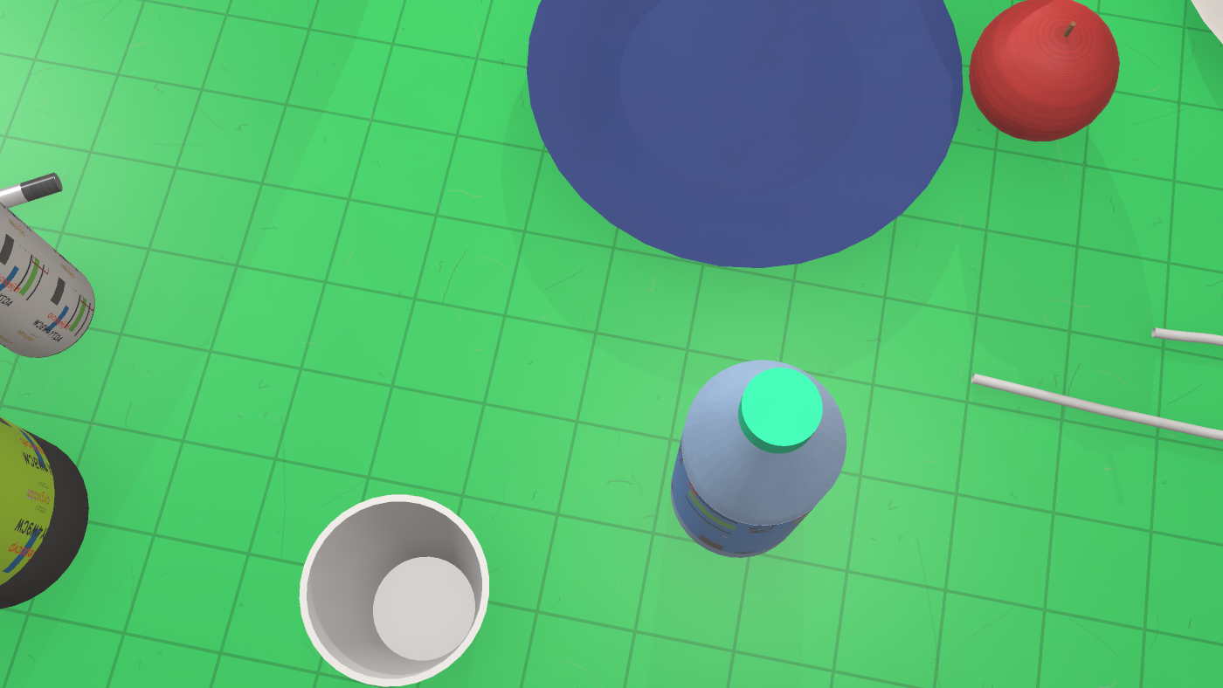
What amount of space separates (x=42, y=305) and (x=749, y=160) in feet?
1.196

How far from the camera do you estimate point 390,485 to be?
618mm

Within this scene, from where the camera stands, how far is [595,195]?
643mm

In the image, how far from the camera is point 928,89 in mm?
667

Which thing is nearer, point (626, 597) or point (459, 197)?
point (626, 597)

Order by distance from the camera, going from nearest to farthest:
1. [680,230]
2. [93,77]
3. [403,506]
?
[403,506]
[680,230]
[93,77]

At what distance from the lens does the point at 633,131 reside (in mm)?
673

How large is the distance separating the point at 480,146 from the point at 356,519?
0.236 meters

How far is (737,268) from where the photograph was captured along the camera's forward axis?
0.653 m

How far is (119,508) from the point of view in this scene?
24.19 inches

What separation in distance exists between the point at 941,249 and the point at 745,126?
0.124 m

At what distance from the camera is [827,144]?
26.40 inches

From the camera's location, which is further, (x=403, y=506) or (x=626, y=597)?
(x=626, y=597)

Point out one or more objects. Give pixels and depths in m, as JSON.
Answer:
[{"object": "cup", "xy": [394, 590], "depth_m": 0.599}]

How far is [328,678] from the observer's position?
23.24 inches

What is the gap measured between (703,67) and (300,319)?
25.8cm

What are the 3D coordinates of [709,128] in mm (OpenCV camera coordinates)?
(54, -117, 673)

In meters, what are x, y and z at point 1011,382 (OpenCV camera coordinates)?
(0.204, 0.020, 0.630)
